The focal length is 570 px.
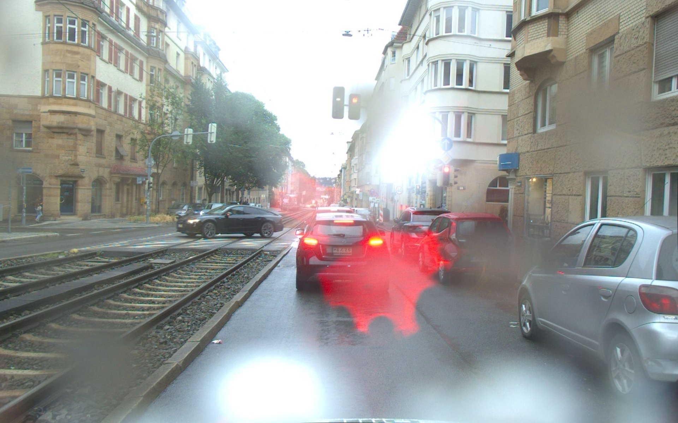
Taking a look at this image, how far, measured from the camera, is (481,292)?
10752 millimetres

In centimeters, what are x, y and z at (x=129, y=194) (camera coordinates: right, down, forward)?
(-1769, -109, 4688)

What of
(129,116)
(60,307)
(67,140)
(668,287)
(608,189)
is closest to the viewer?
(668,287)

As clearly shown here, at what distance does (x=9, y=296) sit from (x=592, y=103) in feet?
46.7

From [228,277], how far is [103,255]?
20.3ft

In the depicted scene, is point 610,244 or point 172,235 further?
point 172,235

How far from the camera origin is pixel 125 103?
44.7 metres

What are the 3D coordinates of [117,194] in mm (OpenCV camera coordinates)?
(-17773, -1058, 44559)

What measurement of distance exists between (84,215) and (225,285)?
30.6 metres

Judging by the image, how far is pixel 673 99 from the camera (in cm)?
1160

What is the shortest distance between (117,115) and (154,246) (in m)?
27.4

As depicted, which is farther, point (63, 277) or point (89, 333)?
point (63, 277)

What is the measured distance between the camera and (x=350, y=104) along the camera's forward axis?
2459cm

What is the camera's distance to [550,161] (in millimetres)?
17964

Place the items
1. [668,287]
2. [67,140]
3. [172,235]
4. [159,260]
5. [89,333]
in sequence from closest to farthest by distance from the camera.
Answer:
[668,287] < [89,333] < [159,260] < [172,235] < [67,140]

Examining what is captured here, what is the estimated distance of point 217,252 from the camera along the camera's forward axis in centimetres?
1907

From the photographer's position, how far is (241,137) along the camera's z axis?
193 ft

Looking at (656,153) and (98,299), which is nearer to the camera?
(98,299)

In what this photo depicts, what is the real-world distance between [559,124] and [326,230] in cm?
1016

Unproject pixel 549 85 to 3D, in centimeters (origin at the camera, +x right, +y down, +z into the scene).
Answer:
(673, -384, 1873)

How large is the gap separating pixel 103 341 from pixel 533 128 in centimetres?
1634

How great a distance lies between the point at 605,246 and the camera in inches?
218

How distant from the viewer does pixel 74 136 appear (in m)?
36.5
